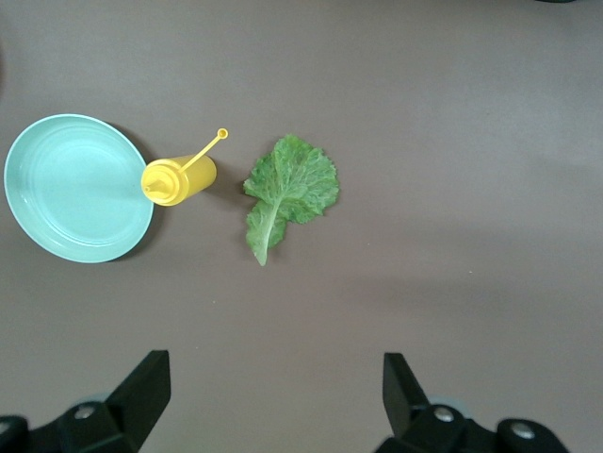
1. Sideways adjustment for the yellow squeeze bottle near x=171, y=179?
11.5 cm left.
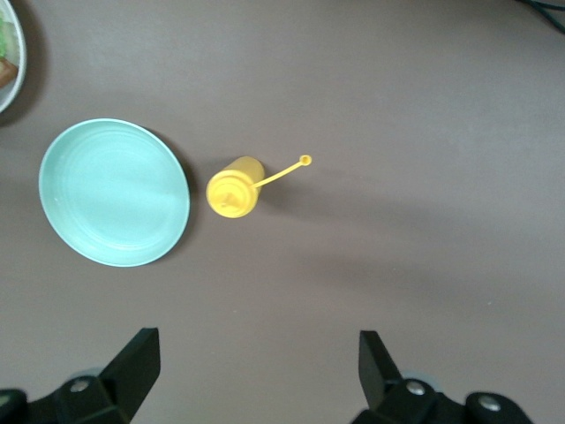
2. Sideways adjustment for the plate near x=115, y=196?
21.9 cm left.
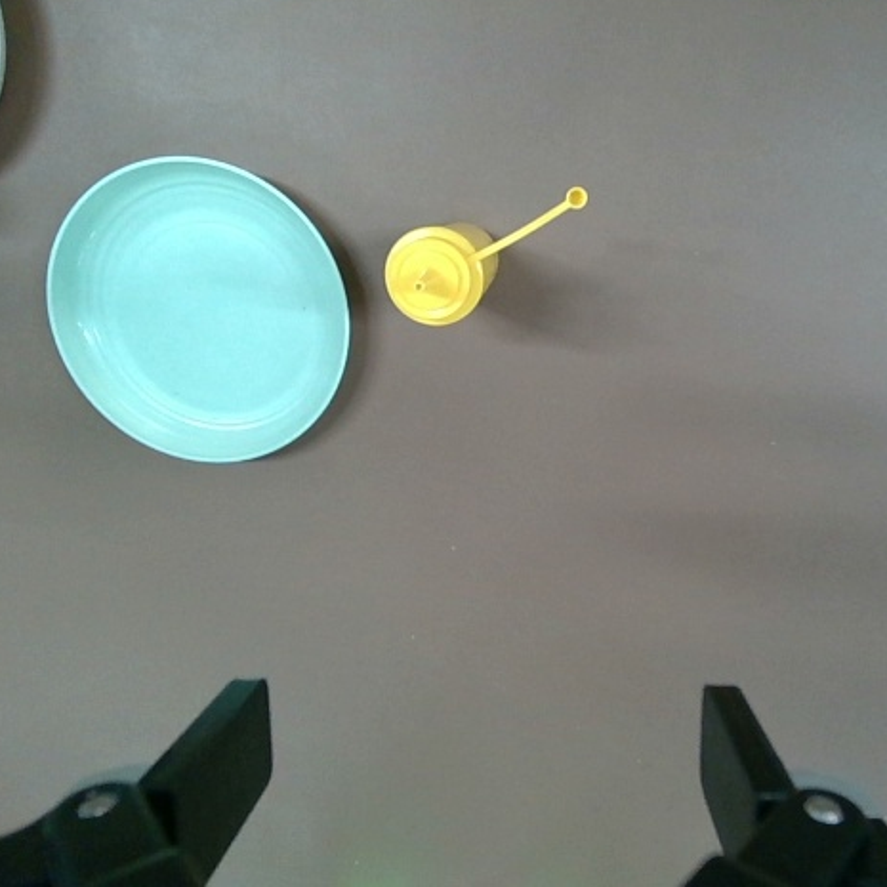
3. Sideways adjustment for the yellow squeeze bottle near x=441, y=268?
3.4 cm left.
